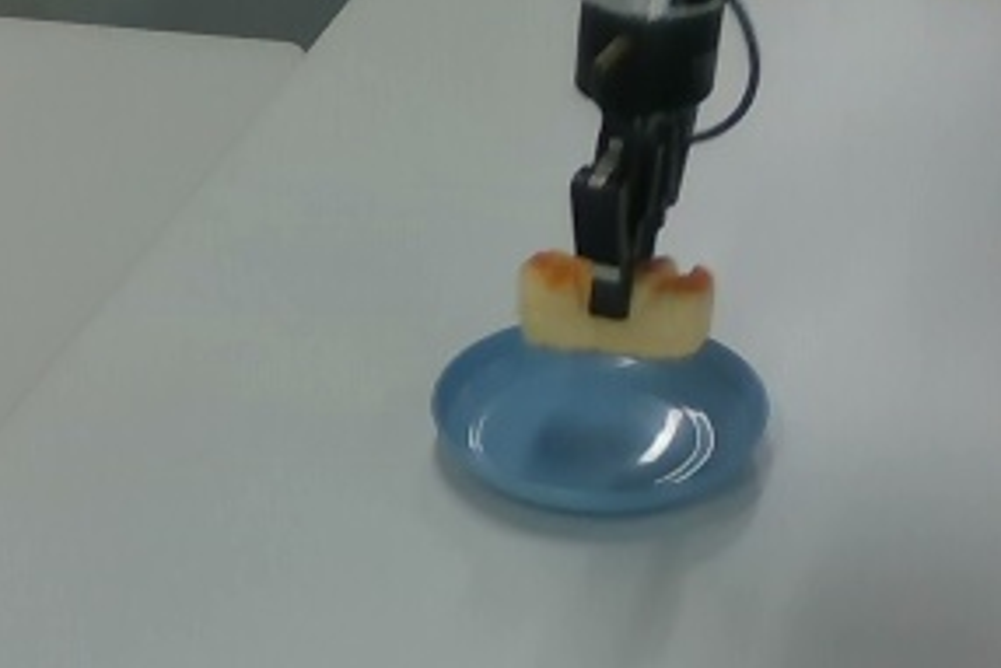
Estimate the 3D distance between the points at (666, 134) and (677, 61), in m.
0.067
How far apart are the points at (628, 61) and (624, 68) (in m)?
0.004
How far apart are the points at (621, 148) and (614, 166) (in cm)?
1.4
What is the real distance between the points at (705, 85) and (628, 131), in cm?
4.7
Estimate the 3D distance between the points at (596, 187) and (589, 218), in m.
0.023
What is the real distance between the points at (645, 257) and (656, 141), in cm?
9.2
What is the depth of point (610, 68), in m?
1.116
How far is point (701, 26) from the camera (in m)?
1.107
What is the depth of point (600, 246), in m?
1.159
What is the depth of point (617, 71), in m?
1.114
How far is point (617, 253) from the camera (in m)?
1.151
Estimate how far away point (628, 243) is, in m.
1.168
